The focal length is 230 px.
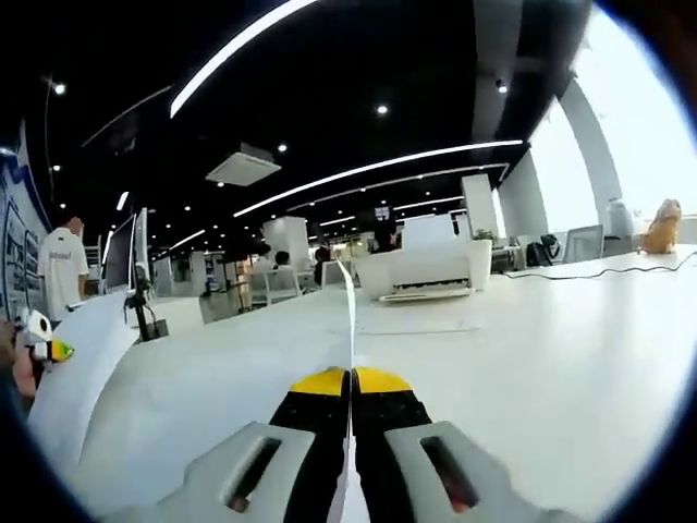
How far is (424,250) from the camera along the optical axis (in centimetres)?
64.4

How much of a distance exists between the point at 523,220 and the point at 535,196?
3.176 ft

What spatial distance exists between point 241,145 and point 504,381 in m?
3.425

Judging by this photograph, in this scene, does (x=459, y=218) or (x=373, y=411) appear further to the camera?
(x=459, y=218)

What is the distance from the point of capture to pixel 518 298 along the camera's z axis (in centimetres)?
43.3

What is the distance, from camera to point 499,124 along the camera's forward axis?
2660 millimetres

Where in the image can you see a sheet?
[351,327]

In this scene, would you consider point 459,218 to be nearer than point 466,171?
No

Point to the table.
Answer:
[545, 360]

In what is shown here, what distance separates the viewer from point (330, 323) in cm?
53.7

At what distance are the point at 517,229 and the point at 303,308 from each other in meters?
5.882

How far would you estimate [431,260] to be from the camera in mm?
652

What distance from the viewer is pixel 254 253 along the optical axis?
4.709 metres

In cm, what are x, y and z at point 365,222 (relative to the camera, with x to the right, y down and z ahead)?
(24.7, -63.5, 342.0)

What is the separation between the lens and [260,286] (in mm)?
3105

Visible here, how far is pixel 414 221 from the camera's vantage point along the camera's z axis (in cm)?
95.2

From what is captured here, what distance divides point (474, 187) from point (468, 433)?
19.497 ft

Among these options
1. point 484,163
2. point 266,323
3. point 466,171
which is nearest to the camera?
point 266,323

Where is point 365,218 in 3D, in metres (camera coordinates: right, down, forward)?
(0.247, -0.701, 3.416)
